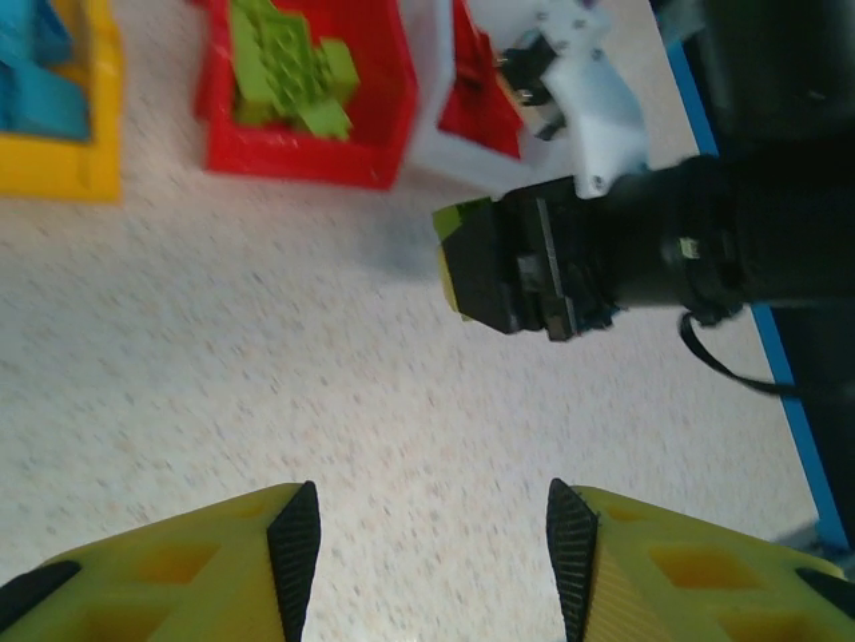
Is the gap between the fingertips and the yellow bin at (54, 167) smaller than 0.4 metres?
Yes

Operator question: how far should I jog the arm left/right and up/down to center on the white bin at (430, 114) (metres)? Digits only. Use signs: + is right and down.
(-0.005, -0.037)

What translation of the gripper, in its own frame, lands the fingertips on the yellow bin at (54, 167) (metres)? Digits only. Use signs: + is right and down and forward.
(-0.180, -0.027, 0.177)

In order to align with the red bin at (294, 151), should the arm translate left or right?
left

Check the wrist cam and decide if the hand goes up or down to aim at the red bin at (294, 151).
up

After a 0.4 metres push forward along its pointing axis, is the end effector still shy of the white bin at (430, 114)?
No

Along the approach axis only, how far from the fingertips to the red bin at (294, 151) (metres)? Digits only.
0.251

